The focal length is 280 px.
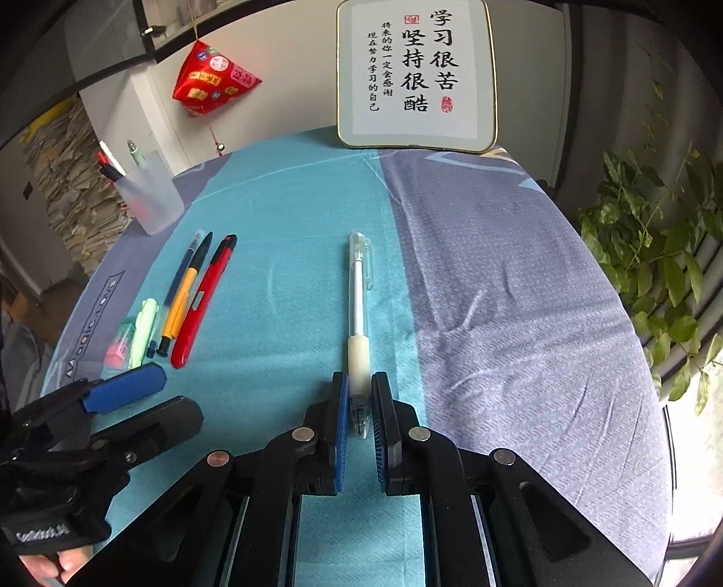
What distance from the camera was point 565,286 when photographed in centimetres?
14.2

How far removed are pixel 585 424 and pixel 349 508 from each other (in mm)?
117

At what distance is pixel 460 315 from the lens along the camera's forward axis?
0.142m

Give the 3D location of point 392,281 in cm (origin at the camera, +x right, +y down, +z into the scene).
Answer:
(2.0, -1.6, 16.5)

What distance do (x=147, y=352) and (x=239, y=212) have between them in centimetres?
16.7

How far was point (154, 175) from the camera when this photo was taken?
0.240 metres

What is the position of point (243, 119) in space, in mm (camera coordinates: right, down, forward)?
(-290, -475, 537)

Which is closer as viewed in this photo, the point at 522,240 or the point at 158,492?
the point at 158,492

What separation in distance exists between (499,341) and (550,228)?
120mm

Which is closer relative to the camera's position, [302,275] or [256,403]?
[256,403]

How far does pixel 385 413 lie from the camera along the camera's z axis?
0.090 meters

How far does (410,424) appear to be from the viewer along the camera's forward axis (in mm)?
85

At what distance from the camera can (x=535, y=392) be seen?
0.360 feet

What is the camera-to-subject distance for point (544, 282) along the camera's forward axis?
0.483 ft

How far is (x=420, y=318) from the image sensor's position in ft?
0.477

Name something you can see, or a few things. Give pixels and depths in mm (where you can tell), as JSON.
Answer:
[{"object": "red hanging pouch", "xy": [212, 79]}, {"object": "framed calligraphy panel", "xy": [415, 74], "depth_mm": 234}, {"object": "clear gel pen", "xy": [360, 317]}, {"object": "turquoise mat", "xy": [280, 235], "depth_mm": 216}]

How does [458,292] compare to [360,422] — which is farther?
[458,292]

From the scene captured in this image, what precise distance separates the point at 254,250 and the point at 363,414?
15.8cm
